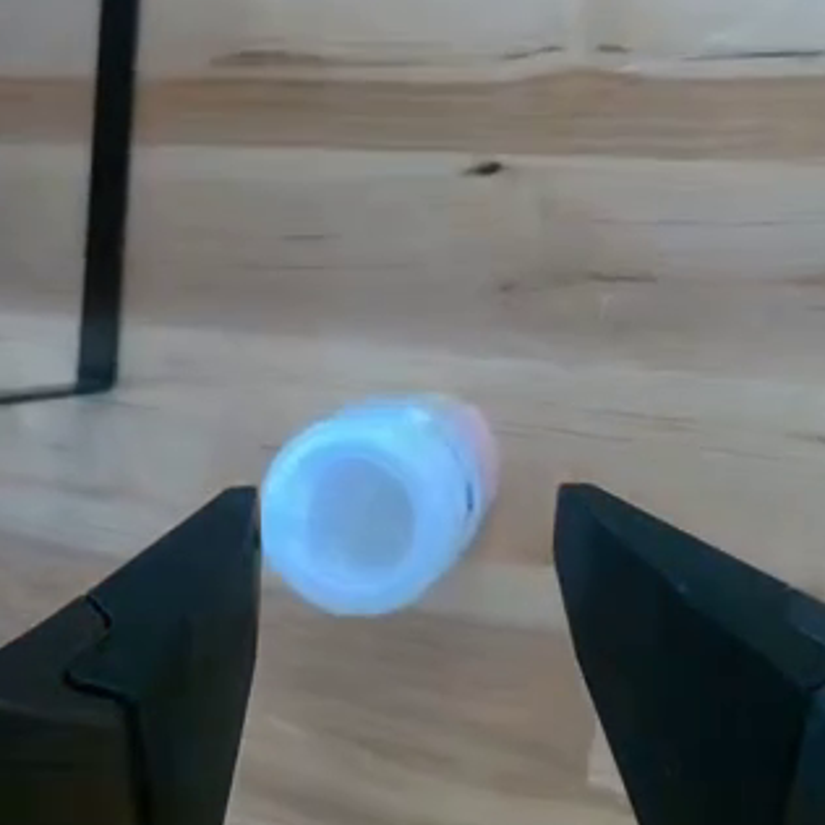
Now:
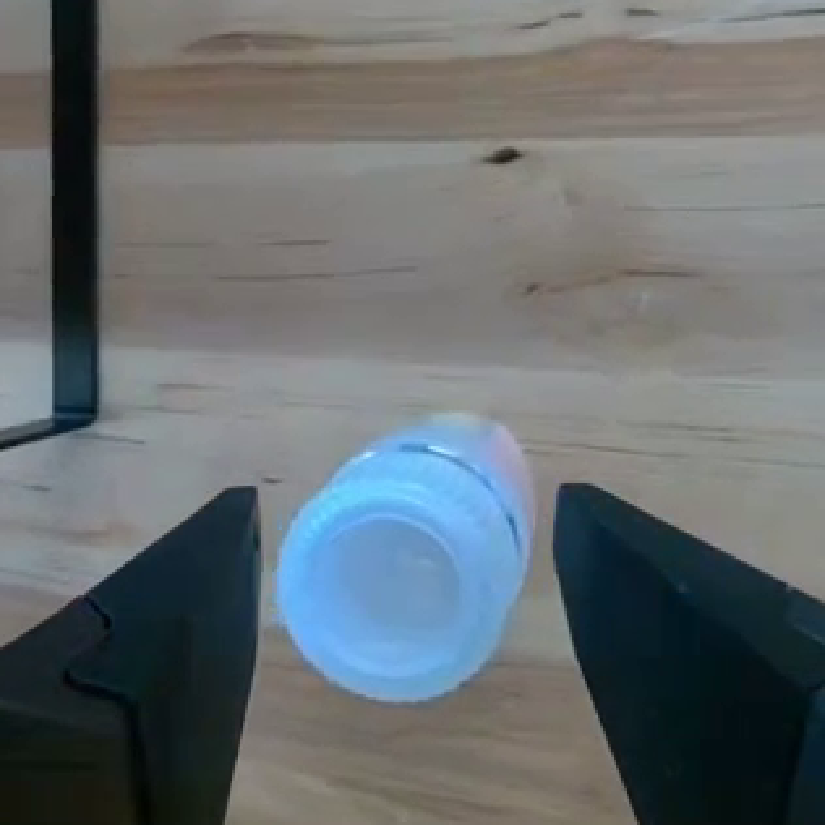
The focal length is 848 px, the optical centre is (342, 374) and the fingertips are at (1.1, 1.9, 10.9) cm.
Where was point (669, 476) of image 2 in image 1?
[621, 459]
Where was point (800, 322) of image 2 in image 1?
[741, 326]
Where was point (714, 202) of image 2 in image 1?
[669, 217]
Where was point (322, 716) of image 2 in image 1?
[300, 665]
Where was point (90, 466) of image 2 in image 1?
[106, 428]
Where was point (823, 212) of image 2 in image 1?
[763, 230]
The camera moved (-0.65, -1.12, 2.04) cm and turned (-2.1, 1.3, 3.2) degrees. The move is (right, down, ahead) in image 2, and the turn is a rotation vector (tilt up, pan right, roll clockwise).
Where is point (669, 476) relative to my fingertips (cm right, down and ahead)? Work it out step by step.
Same point in image 1: (621, 459)
Lens distortion: small
Corrected for the turn = (621, 459) rotated by (2.1, -1.3, -3.2) degrees = (603, 412)
Disparity in x = 603 − 669 = -66 px
Pixels from centre = 603 − 342 = 261 px
Depth = (focal length × move right − pixels from centre × move ahead) ÷ disparity = (848 × (-0.65) − 261 × 2.04) ÷ (-66) = (-551.2 − 532.44) ÷ (-66) = -1083.64 ÷ (-66) = 16.4 cm
Right of the camera = (x − centre x) × depth ÷ focal length = (669 − 342) × 16.4 ÷ 848 = 6.3 cm
Down from the camera = (y − centre y) × depth ÷ focal length = (476 − 374) × 16.4 ÷ 848 = 2.0 cm
From the fingertips = (right, down, depth) − fingertips = (6.3, 2.0, 16.4) − (1.1, 1.9, 10.9) = (5.2, 0.1, 5.5) cm
Is that point where the fingertips would close? no
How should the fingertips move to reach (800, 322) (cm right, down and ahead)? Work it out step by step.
Same point in image 1: (741, 326)
Lens distortion: small
Corrected for the turn = (741, 326) rotated by (2.1, -1.3, -3.2) degrees = (715, 274)
Disparity in x = 715 − 800 = -85 px
Pixels from centre = 715 − 342 = 373 px
Depth = (focal length × move right − pixels from centre × move ahead) ÷ disparity = (848 × (-0.65) − 373 × 2.04) ÷ (-85) = (-551.2 − 760.92) ÷ (-85) = -1312.12 ÷ (-85) = 15.4 cm
Right of the camera = (x − centre x) × depth ÷ focal length = (800 − 342) × 15.4 ÷ 848 = 8.3 cm
Down from the camera = (y − centre y) × depth ÷ focal length = (322 − 374) × 15.4 ÷ 848 = -0.9 cm
From the fingertips = (right, down, depth) − fingertips = (8.3, -0.9, 15.4) − (1.1, 1.9, 10.9) = (7.2, -2.8, 4.5) cm
Is that point where the fingertips would close? no
